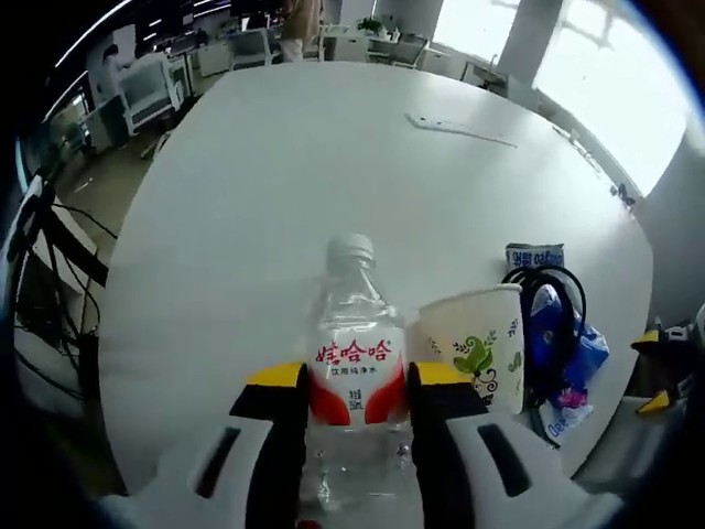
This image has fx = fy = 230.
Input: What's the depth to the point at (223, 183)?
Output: 21.7 cm
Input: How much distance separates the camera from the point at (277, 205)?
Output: 20.8 cm
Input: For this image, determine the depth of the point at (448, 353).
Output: 11.6 cm
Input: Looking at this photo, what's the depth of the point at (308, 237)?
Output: 19.4 cm
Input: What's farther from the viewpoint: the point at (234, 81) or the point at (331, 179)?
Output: the point at (234, 81)
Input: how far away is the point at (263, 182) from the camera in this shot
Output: 22.4 cm
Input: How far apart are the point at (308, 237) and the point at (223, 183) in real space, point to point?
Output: 13.1 cm
